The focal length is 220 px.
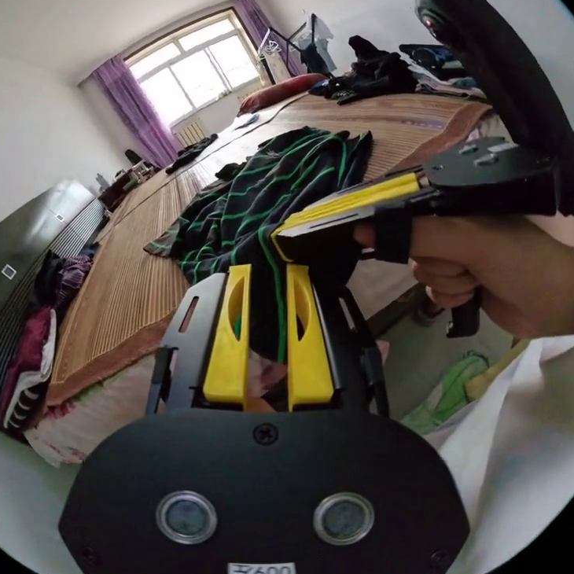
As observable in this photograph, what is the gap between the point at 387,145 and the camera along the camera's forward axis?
1.634ft

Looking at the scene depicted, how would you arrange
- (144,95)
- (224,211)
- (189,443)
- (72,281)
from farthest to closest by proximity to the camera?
(144,95)
(72,281)
(224,211)
(189,443)

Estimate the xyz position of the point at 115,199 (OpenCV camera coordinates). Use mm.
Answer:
(-2362, -1180, 2344)

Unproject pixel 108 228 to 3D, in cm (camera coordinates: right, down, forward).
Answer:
(-147.7, -46.5, 144.0)

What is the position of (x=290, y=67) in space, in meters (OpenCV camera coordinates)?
(0.200, -4.361, 3.121)

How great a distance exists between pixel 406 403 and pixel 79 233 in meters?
2.826

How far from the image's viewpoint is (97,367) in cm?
40.3

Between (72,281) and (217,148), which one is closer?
(72,281)

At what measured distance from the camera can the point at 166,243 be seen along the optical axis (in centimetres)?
66.1

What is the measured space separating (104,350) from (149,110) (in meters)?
5.584

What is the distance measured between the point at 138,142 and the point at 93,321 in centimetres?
534.1

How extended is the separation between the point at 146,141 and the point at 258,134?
4572 mm

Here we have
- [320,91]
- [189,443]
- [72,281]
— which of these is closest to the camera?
[189,443]

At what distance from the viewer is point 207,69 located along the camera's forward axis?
135.18 inches

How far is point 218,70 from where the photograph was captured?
3.512 metres

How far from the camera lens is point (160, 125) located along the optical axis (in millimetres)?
3652

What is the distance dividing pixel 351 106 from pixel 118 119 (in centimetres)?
548.1

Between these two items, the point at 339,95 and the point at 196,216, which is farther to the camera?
the point at 339,95

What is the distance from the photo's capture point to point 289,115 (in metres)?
1.123

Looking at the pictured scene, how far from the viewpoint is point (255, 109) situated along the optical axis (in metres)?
1.667

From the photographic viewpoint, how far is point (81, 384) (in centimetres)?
38.1

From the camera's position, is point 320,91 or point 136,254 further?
point 320,91

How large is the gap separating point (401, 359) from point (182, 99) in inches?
241.29
